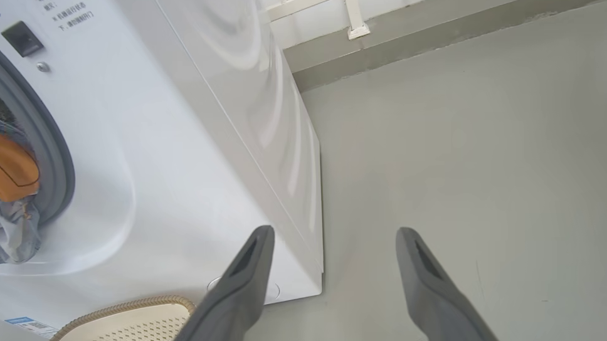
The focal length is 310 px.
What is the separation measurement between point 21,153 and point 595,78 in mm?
950

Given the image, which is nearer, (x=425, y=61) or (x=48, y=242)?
(x=48, y=242)

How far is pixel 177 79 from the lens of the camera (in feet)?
0.84

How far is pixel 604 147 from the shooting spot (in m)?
0.47

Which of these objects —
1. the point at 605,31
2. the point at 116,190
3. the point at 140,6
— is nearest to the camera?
the point at 140,6

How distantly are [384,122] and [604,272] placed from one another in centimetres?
50.4

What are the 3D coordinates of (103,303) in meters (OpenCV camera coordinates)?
(-0.307, 0.205, 0.485)

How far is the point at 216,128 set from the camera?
0.960 feet

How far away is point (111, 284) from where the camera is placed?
446 mm

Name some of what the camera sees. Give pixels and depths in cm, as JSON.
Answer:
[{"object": "small blue sticker", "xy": [19, 321], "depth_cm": 54.1}]

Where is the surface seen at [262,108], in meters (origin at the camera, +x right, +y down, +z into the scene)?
(-0.052, -0.081, 0.422)

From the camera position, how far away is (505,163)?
0.53 meters

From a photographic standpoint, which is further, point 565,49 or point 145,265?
point 565,49

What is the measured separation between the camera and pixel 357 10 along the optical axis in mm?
937

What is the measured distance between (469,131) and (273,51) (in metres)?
0.42

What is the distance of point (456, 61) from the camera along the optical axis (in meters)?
0.84

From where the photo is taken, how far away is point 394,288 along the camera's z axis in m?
0.45

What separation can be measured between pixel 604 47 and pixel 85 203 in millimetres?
1029
